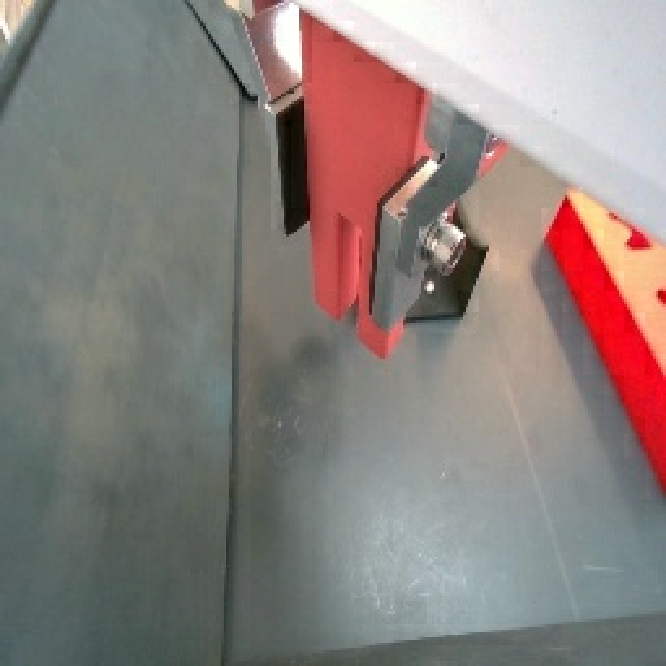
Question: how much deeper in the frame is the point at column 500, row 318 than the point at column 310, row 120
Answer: 11.2 inches

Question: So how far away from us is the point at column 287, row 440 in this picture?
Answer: 13.4 inches

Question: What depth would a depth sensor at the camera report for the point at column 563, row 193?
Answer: 19.4 inches

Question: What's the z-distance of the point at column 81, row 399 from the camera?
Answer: 10.0 inches

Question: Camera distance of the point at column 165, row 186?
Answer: 14.9 inches

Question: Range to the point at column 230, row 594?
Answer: 11.4 inches

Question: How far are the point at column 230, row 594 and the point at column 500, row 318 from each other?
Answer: 12.2 inches

